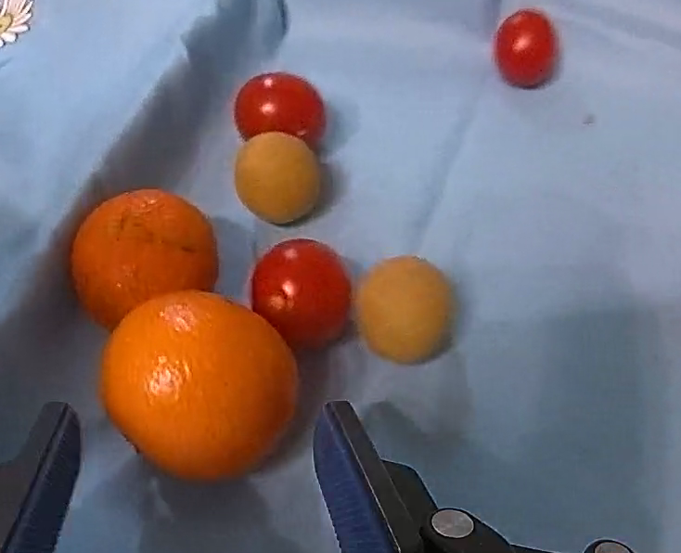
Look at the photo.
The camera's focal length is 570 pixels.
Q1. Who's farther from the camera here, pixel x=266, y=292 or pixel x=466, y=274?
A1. Pixel x=466, y=274

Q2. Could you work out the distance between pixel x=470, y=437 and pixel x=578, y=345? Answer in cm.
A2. Approximately 4 cm

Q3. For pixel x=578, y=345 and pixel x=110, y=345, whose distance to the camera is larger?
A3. Pixel x=578, y=345

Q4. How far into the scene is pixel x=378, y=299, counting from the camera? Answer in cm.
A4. Approximately 14 cm

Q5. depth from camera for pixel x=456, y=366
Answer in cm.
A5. Approximately 15 cm

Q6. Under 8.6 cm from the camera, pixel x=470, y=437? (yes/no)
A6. No

